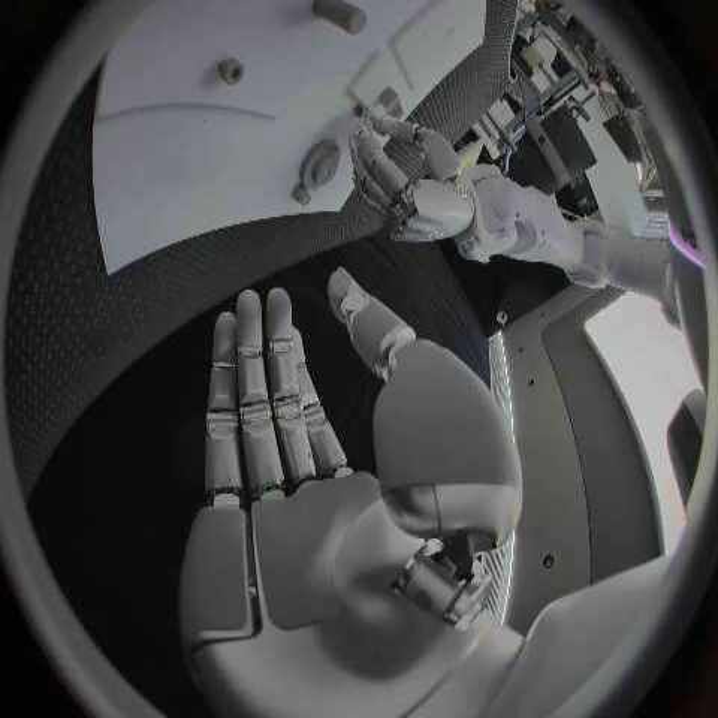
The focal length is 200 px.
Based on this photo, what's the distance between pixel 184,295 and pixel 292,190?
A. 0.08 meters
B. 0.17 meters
B
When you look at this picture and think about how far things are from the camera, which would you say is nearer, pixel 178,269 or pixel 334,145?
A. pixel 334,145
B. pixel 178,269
B
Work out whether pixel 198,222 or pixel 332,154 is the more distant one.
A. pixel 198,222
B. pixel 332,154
B
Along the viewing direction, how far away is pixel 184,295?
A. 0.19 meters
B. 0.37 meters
A
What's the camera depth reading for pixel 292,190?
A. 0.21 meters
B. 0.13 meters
A
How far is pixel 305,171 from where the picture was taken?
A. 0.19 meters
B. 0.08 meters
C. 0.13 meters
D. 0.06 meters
A
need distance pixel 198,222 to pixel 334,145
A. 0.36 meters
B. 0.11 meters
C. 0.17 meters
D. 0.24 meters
C
